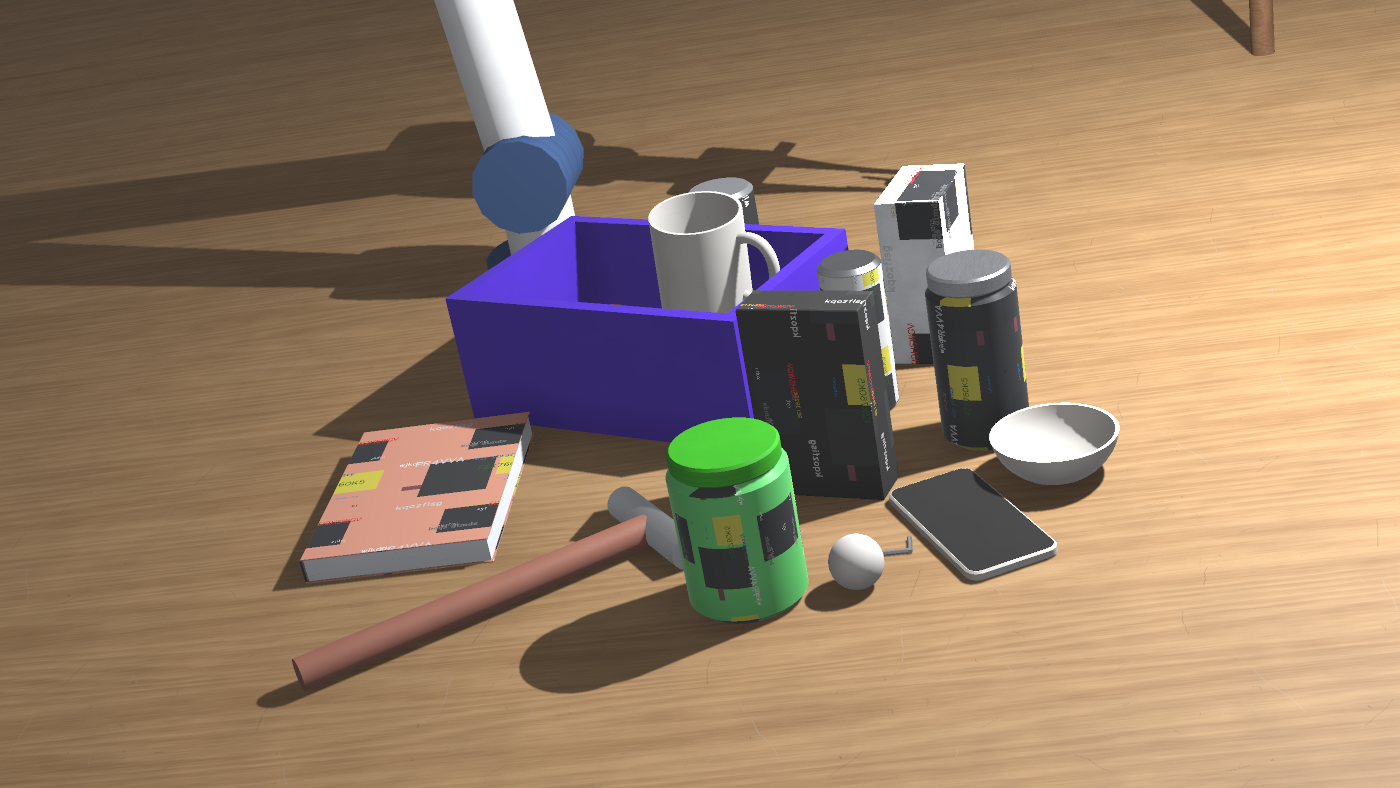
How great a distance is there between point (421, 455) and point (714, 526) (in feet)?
1.357

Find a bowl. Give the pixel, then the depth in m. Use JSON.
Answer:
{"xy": [1055, 441], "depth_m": 1.453}

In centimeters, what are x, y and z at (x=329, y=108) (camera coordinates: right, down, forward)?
(-56.4, -43.5, 282.7)

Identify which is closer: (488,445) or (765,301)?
(765,301)

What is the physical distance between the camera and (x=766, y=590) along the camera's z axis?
129.1 cm

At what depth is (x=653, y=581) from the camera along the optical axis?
54.34 inches

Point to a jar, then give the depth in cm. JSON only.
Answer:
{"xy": [736, 520], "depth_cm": 126.4}

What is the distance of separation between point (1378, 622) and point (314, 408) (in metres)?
1.013

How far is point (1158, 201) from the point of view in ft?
6.243

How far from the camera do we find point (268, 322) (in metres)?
2.022

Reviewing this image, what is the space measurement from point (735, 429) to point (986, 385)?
9.75 inches

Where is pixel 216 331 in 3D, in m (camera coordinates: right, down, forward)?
(-0.527, -0.068, 2.024)

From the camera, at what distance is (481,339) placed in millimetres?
1650

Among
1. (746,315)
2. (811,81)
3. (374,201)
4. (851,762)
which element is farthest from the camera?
(811,81)

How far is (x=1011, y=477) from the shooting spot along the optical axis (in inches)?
56.37

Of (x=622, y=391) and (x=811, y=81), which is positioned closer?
(x=622, y=391)

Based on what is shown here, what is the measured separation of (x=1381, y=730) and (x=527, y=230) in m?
1.082

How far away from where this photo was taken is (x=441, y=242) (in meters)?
2.168

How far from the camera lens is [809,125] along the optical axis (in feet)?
7.673
